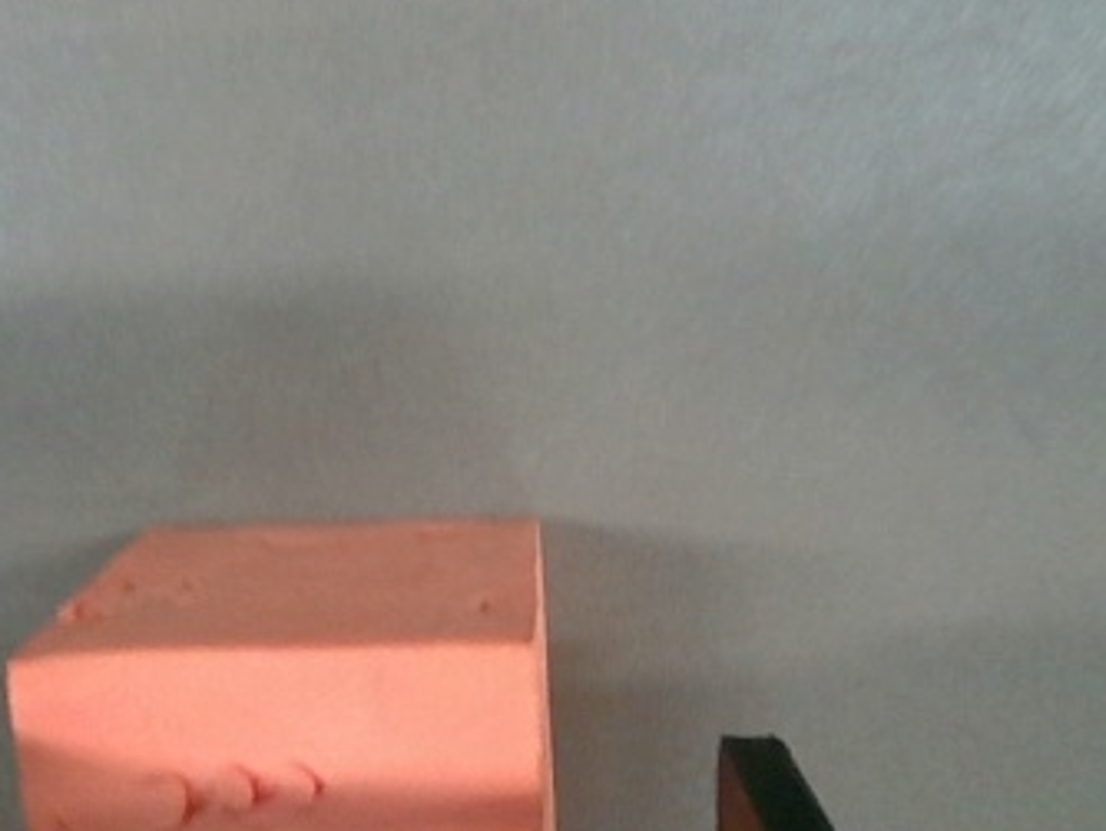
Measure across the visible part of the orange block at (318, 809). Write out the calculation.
True span ≈ 5.8 cm
Edge pixels: (27, 818), (550, 803)
Span in pixels = sqrt((550 - 27)^2 + (818 - 803)^2) = 523 px
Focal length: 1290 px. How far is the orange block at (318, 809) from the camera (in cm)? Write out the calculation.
Depth = focal length * true span / span in pixels = 1290 * 5.8 / 523 = 14.3 cm
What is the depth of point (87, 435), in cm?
20.2
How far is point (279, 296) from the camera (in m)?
0.198
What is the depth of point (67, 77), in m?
0.199
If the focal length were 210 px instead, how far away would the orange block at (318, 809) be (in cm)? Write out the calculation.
Depth = focal length * true span / span in pixels = 210 * 5.8 / 523 = 2.3 cm
